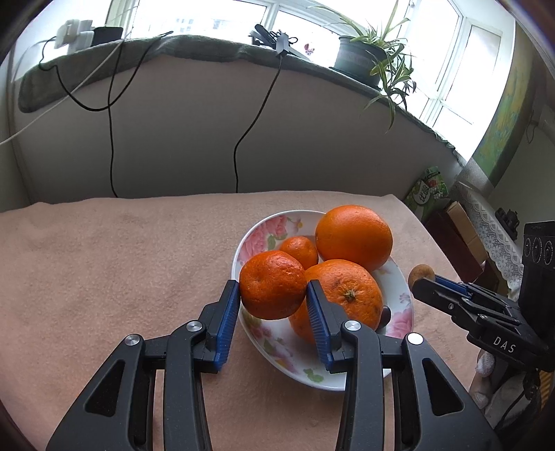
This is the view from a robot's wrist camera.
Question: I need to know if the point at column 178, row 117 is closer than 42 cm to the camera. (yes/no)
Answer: yes

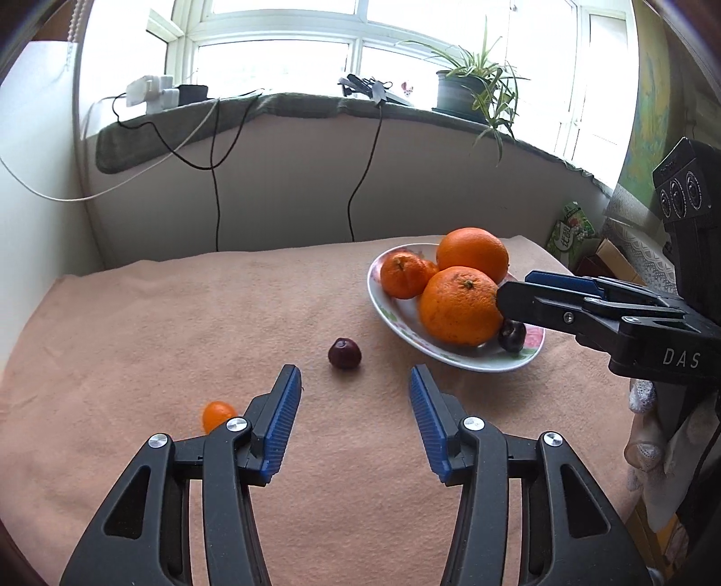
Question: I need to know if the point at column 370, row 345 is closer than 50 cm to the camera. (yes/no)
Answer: yes

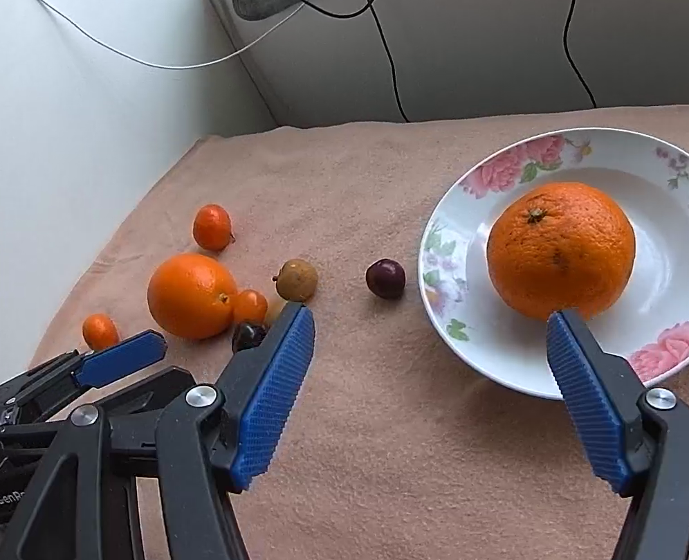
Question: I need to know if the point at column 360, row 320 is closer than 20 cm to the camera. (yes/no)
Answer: no

